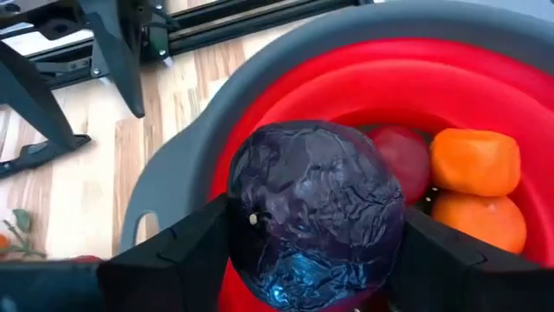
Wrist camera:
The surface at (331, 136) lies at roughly 3.4 inches from the camera.
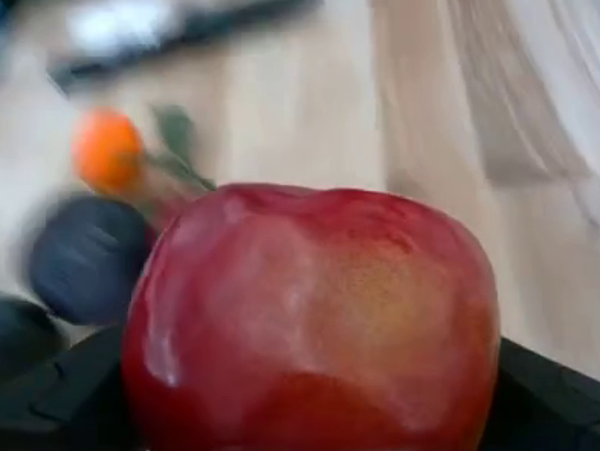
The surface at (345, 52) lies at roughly 11.9 inches from the camera.
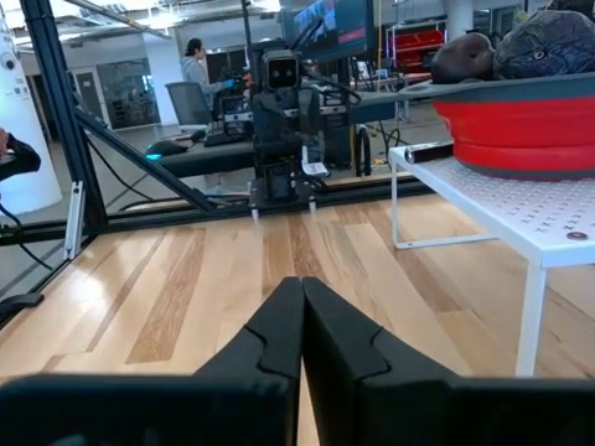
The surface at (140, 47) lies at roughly 144.5 inches from the camera.
